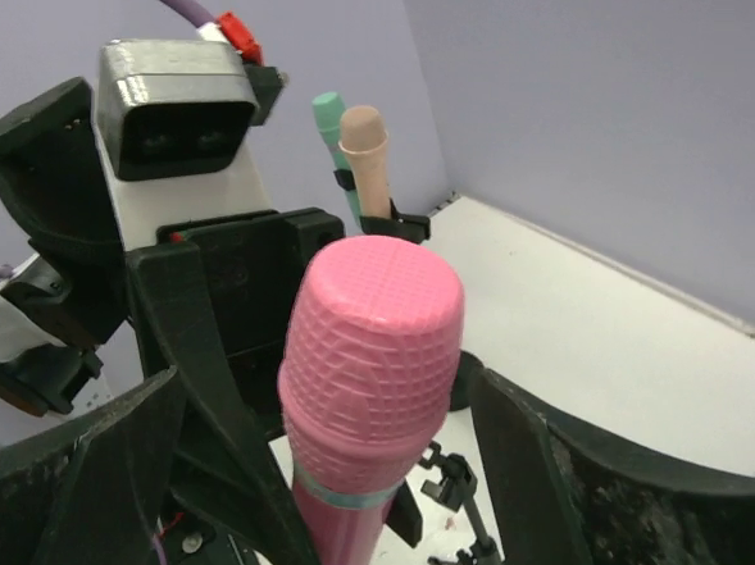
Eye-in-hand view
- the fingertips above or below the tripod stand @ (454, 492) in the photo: above
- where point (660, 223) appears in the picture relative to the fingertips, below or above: above
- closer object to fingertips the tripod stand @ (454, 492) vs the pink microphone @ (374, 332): the pink microphone
